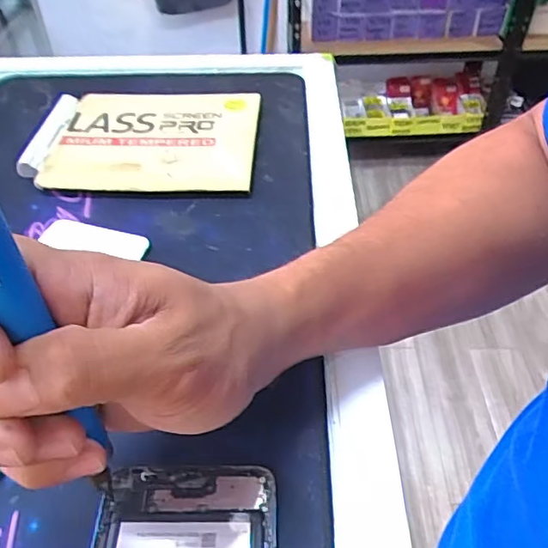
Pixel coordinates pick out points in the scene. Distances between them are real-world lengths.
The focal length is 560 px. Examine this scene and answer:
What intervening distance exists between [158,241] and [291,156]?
0.436 feet

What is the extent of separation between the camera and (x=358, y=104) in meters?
2.100

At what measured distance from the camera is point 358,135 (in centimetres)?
203.5

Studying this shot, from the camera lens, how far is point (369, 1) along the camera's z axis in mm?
1786

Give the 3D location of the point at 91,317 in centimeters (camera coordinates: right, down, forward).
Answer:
(-5.9, 1.4, 18.1)

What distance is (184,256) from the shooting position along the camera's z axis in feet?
1.163

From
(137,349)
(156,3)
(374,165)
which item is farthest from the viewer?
(374,165)

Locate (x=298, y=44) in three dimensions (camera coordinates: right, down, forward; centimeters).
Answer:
(8.4, -79.2, 192.1)

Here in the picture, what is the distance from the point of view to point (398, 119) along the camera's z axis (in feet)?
6.671

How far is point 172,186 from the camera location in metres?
0.393

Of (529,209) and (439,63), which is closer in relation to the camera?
(529,209)

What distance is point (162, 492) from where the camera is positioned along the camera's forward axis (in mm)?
242

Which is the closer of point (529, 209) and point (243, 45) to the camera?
point (529, 209)

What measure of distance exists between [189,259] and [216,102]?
0.565 feet

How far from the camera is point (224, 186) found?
39.5cm

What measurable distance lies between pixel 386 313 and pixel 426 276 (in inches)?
1.18

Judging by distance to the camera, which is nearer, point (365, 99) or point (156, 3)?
point (156, 3)

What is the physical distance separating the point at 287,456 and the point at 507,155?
20.9 cm

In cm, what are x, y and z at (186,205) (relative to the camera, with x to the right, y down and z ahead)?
(-6.1, -4.8, 39.1)

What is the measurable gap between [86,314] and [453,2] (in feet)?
6.643

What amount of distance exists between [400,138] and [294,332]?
6.477 feet

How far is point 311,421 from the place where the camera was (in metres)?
0.273

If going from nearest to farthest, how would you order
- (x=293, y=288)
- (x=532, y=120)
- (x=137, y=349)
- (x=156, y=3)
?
1. (x=137, y=349)
2. (x=293, y=288)
3. (x=532, y=120)
4. (x=156, y=3)
